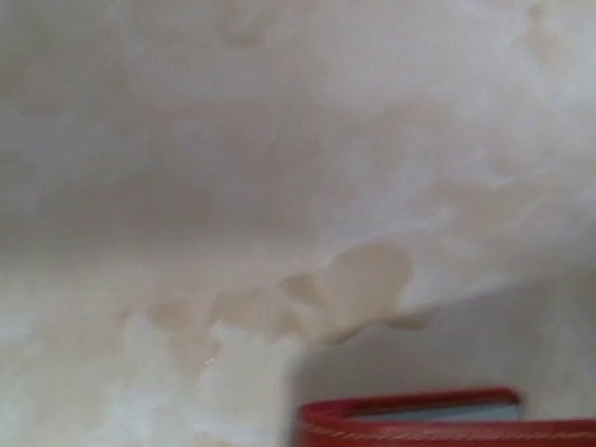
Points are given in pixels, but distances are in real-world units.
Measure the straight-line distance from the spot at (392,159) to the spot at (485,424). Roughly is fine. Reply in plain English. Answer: The distance is about 76 millimetres.
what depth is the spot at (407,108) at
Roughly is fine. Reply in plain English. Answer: Its depth is about 198 millimetres.
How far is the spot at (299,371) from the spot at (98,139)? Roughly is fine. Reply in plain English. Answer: The distance is about 82 millimetres.
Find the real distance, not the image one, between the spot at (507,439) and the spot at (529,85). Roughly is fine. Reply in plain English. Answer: approx 113 millimetres
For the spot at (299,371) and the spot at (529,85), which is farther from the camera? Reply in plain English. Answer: It's the spot at (529,85).
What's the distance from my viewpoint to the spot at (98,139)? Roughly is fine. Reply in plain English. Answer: Roughly 165 millimetres.
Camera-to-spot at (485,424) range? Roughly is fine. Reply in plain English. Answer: Close to 159 millimetres.
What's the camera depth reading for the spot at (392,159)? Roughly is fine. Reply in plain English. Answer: It's about 196 millimetres away.
